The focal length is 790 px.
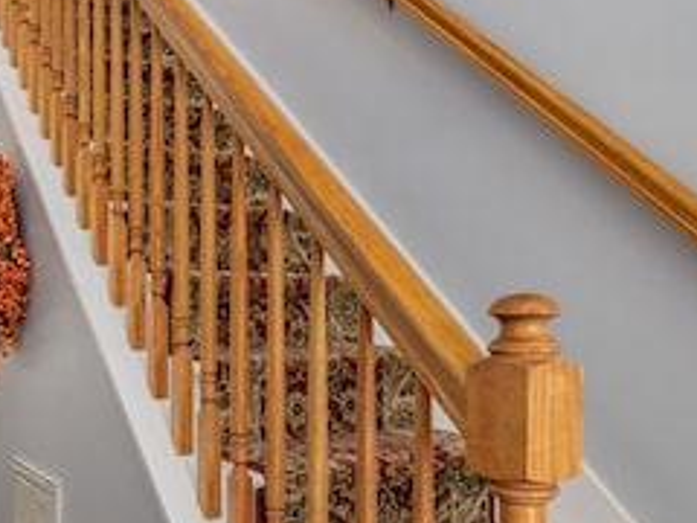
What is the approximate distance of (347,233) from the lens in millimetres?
993

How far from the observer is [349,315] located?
228 centimetres

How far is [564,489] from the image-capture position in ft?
6.00

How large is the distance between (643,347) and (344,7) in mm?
1388

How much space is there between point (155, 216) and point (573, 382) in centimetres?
95

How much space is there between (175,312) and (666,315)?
99 cm

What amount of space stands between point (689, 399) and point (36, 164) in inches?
62.3

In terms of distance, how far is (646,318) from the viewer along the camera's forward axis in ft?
5.76

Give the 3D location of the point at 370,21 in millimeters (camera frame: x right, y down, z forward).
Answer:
(36, -688, 2446)

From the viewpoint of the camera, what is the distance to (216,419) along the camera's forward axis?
131cm

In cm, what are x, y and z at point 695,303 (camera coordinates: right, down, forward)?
(65, 9, 167)

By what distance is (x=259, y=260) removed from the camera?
226 cm

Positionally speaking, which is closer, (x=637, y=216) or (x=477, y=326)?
(x=637, y=216)

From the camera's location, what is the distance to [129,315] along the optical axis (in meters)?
1.57

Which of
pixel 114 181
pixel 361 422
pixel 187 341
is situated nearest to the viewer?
pixel 361 422

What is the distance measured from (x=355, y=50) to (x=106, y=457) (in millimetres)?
1474

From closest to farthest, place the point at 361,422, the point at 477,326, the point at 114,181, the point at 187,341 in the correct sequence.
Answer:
the point at 361,422
the point at 187,341
the point at 114,181
the point at 477,326

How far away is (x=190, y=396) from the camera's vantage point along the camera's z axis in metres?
1.39

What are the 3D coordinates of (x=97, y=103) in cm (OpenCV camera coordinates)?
(-57, -35, 173)

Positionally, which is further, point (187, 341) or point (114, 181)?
point (114, 181)

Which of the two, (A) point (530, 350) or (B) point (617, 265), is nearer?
(A) point (530, 350)

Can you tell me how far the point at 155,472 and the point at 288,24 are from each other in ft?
5.97

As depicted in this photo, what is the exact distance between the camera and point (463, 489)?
177 cm
